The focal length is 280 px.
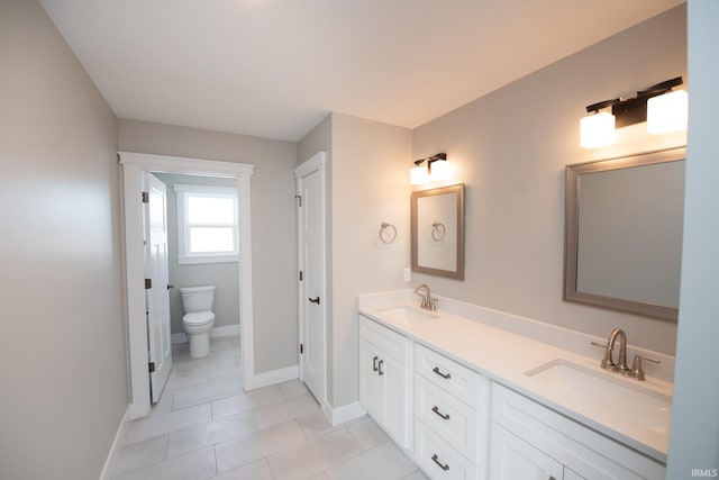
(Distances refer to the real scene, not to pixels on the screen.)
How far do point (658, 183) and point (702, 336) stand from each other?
999mm

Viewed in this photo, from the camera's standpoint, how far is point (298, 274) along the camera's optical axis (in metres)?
3.02

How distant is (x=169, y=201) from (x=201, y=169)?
178 cm

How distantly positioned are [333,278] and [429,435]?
1217 mm

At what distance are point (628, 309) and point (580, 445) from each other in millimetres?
703

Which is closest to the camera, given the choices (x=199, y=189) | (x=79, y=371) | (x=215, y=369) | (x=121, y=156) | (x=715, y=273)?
(x=715, y=273)

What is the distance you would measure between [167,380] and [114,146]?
233cm

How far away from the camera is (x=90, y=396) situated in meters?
1.57

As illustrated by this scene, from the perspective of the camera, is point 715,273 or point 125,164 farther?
point 125,164

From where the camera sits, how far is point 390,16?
124 centimetres

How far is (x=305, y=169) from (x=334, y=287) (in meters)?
1.16

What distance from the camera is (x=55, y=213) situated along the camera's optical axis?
1270 mm

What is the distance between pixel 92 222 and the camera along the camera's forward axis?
1.70 meters

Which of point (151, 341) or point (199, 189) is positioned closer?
point (151, 341)

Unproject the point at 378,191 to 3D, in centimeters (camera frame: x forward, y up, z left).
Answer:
(242, 42, -16)

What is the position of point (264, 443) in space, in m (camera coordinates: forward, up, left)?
(2.06, -1.50, 0.70)

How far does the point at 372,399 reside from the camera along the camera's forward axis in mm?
2213

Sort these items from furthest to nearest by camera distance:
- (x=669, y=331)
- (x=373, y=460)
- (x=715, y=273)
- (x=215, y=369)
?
(x=215, y=369) > (x=373, y=460) > (x=669, y=331) > (x=715, y=273)

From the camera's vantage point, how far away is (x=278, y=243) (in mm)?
2924

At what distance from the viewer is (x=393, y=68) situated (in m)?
1.63

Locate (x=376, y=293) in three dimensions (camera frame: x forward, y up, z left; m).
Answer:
(2.43, -0.47, -0.15)

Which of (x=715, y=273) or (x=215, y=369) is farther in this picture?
(x=215, y=369)

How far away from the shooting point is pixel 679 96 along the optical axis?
3.62 feet
